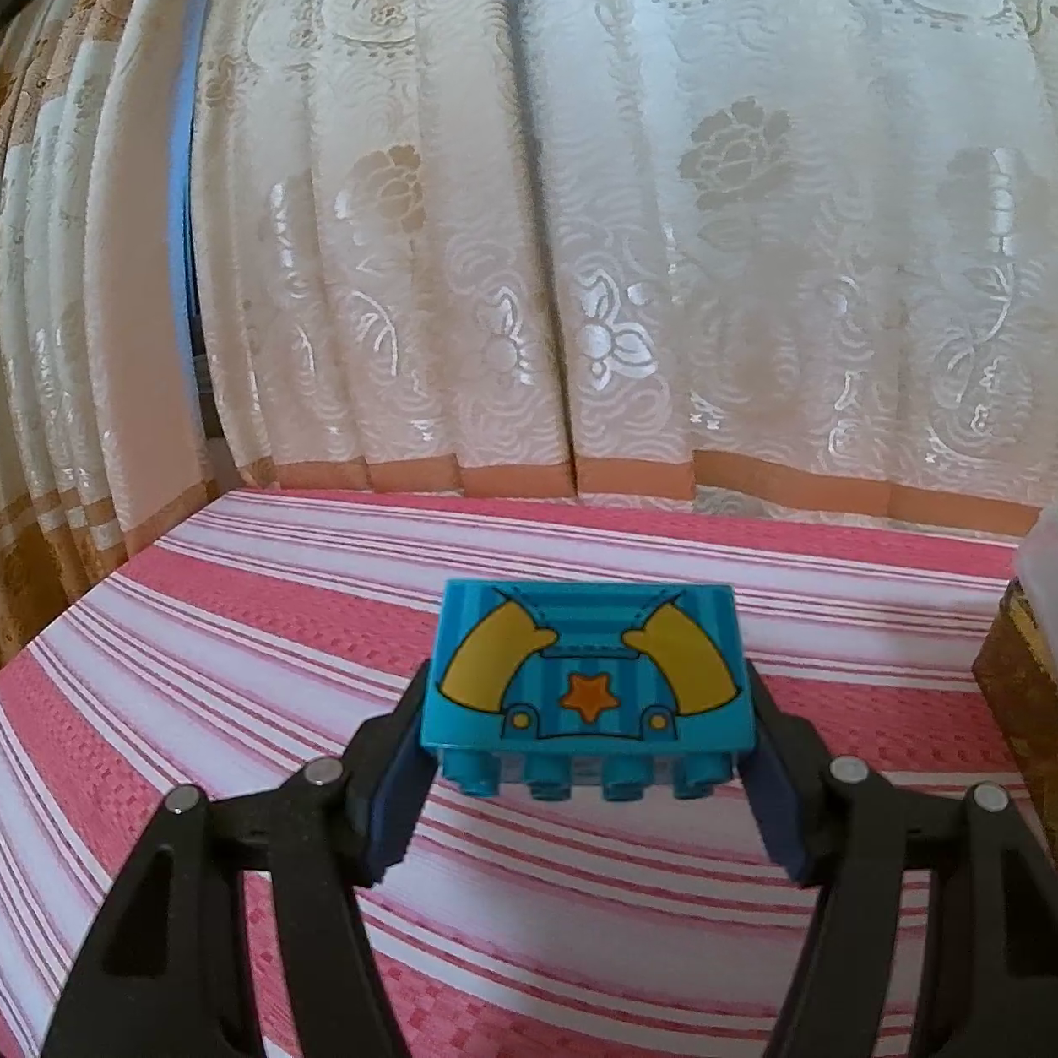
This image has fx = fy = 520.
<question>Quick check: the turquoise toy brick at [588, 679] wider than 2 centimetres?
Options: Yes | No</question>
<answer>Yes</answer>
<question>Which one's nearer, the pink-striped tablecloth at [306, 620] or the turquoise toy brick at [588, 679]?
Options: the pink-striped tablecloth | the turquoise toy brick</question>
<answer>the turquoise toy brick</answer>
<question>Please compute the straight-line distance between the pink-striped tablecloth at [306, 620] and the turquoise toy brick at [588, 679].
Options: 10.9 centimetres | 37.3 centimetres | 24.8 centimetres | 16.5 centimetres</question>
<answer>24.8 centimetres</answer>
